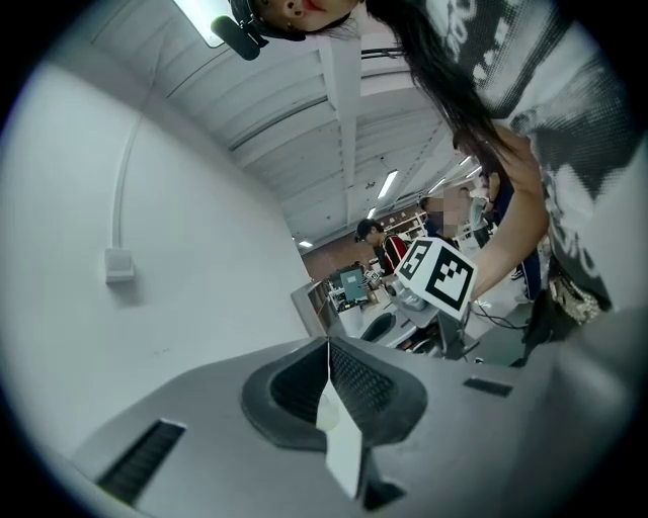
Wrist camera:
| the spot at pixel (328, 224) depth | 479.3cm. |
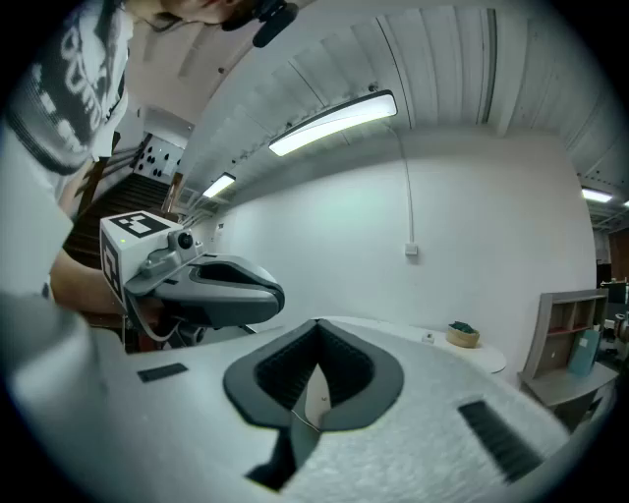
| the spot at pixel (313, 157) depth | 190.2cm. |
